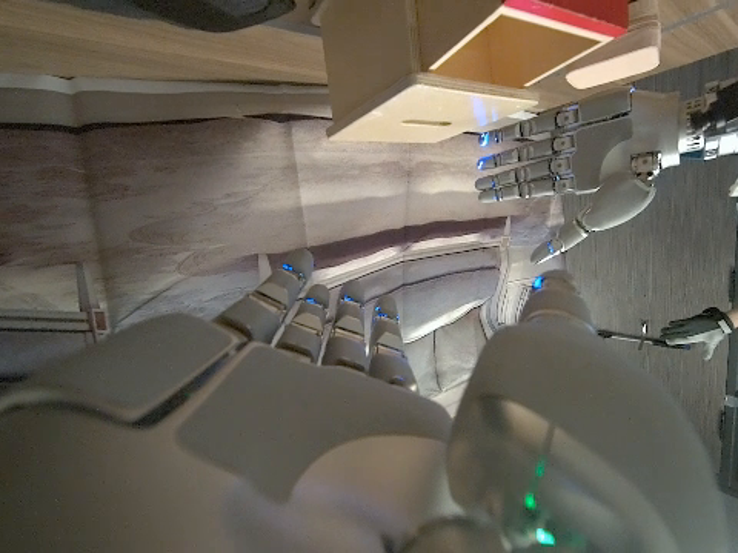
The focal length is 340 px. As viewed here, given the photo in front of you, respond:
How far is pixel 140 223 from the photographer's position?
16.88 inches

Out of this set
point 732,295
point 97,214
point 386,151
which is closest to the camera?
point 97,214

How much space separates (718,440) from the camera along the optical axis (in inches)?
58.76

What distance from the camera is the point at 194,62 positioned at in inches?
16.62

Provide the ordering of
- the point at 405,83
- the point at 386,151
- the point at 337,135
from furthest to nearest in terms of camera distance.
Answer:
1. the point at 386,151
2. the point at 337,135
3. the point at 405,83

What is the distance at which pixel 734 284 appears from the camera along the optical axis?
138.8 cm

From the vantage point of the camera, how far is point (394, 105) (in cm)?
27.0

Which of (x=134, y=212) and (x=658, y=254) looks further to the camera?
(x=658, y=254)

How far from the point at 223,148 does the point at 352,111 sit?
23.3cm

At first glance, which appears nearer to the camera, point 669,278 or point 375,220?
point 375,220

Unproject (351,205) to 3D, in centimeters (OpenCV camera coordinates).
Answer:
(-2.6, -10.8, 56.6)

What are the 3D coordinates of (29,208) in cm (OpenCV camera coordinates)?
(-36.0, -6.7, 40.2)

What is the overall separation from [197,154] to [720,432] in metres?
2.327

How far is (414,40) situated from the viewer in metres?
0.236

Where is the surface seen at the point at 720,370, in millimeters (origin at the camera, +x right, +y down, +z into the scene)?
(1666, 414, 1461)

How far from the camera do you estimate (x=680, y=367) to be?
62.20 inches

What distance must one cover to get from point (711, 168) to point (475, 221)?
144.7cm

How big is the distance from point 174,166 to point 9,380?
0.272 m

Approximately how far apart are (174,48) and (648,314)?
215.7 centimetres

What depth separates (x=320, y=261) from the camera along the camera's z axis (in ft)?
1.755

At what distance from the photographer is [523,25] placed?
0.274 metres

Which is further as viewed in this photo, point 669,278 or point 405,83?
point 669,278

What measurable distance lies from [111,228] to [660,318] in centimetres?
218.7
